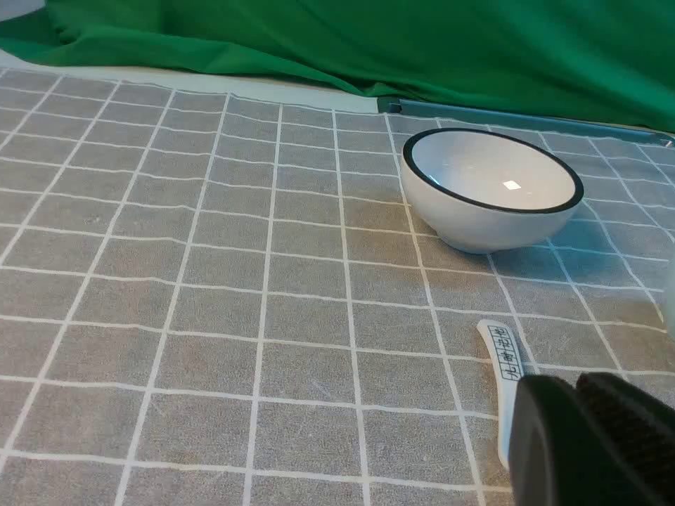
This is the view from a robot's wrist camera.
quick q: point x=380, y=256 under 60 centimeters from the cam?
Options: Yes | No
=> Yes
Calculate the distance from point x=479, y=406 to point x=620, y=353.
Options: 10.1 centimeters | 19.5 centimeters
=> 10.1 centimeters
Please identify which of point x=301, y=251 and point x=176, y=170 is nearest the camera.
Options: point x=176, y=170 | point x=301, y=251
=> point x=301, y=251
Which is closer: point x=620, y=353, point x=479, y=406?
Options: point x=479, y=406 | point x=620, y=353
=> point x=479, y=406
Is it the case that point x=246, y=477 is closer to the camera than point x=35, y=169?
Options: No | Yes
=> Yes
